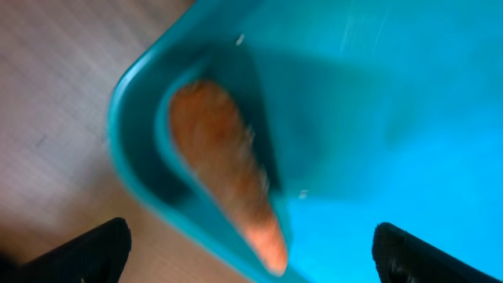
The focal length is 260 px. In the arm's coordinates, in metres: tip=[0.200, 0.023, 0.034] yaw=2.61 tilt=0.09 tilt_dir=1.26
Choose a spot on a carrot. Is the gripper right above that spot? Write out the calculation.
Carrot: pixel (212, 137)
Going straight down, the gripper lands at: (249, 187)
Error right in the picture ≈ -0.015 m
Error up in the picture ≈ 0.028 m
Picture right, in the arm's axes = (cos(yaw), sin(yaw)) = (cos(2.61), sin(2.61)) = (-0.862, 0.507)
Picture up, in the arm's axes = (-sin(yaw), cos(yaw)) = (-0.507, -0.862)
Move = error right × picture right + error up × picture up = -0.015 × (-0.862, 0.507) + 0.028 × (-0.507, -0.862) = (-0.001, -0.032) m
Goal = tip + move = (0.200, 0.023) + (-0.001, -0.032) = (0.199, -0.009) m
Distance to move = √((-0.001)² + (-0.032)²) = 0.032 m
Lined up (within 0.02 m)? 0.032 ≥ 0.02, so no
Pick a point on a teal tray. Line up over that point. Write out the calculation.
Teal tray: pixel (362, 79)
Going straight down, the gripper lands at: (249, 187)
Error right in the picture ≈ 0.047 m
Error up in the picture ≈ 0.046 m
Picture right, in the arm's axes = (cos(yaw), sin(yaw)) = (cos(2.61), sin(2.61)) = (-0.862, 0.507)
Picture up, in the arm's axes = (-sin(yaw), cos(yaw)) = (-0.507, -0.862)
Move = error right × picture right + error up × picture up = 0.047 × (-0.862, 0.507) + 0.046 × (-0.507, -0.862) = (-0.064, -0.016) m
Goal = tip + move = (0.200, 0.023) + (-0.064, -0.016) = (0.136, 0.007) m
Distance to move = √((-0.064)² + (-0.016)²) = 0.066 m
Already lined up (within 0.02 m)? 0.066 ≥ 0.02, so no
